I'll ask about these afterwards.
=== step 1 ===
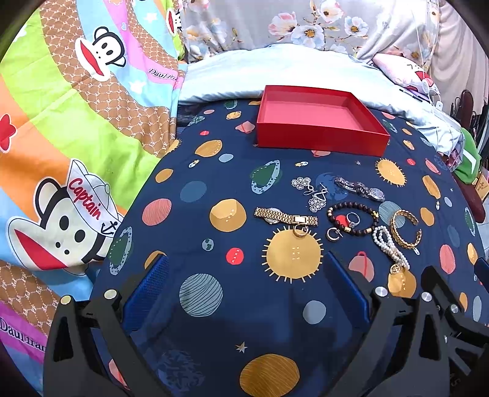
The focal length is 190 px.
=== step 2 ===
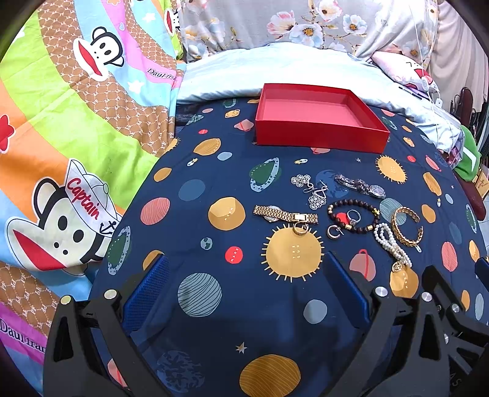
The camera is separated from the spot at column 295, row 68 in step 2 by 59.2 cm.
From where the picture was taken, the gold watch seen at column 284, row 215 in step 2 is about 21.8 cm away.
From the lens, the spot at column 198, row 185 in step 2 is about 26.7 cm away.
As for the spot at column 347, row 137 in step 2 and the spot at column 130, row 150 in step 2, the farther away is the spot at column 130, row 150 in step 2.
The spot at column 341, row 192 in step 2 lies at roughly 23.5 cm from the camera.
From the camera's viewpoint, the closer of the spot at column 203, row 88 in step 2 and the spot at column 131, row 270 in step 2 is the spot at column 131, row 270 in step 2.
